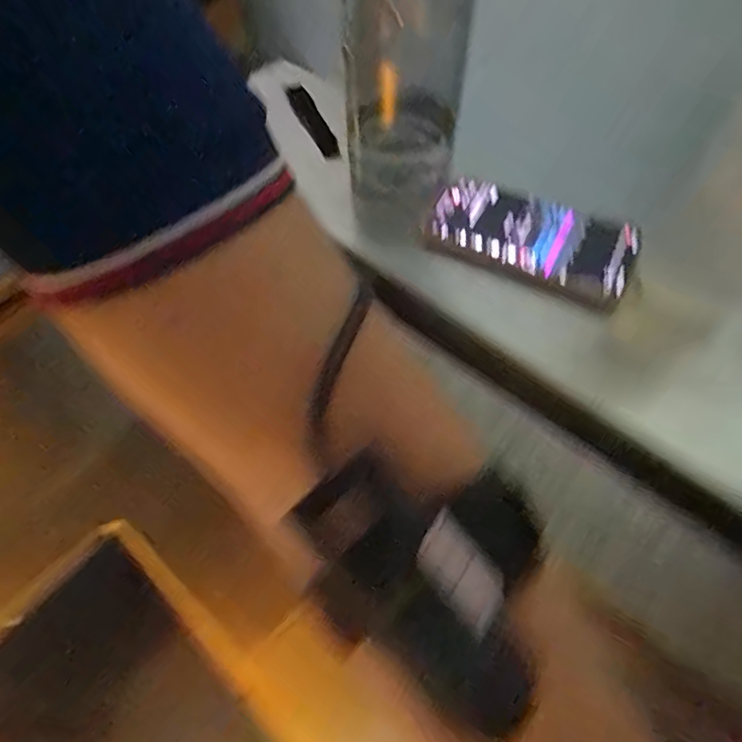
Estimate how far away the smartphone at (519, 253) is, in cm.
39.1
